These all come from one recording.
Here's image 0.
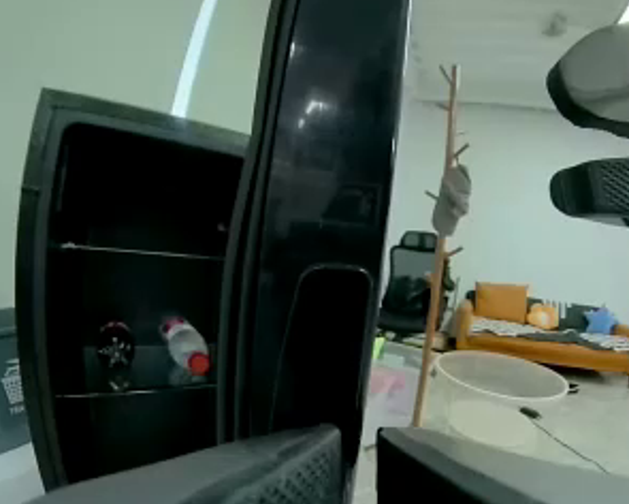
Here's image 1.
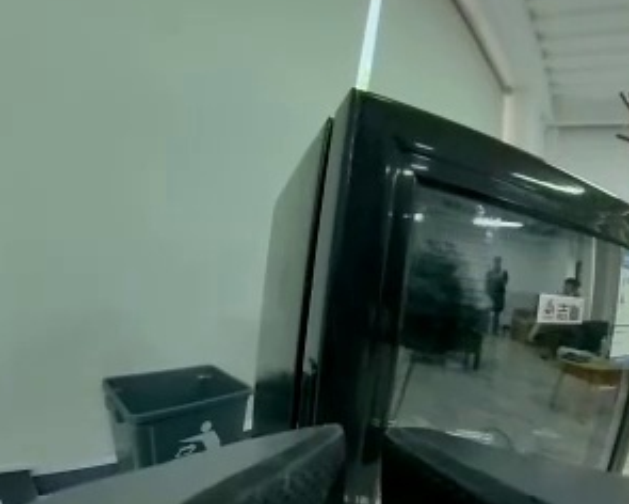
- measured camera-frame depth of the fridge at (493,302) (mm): 166
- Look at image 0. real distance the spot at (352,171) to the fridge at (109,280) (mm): 627
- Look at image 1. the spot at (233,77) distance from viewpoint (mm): 724
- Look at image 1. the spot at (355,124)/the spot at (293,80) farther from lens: spot at (293,80)
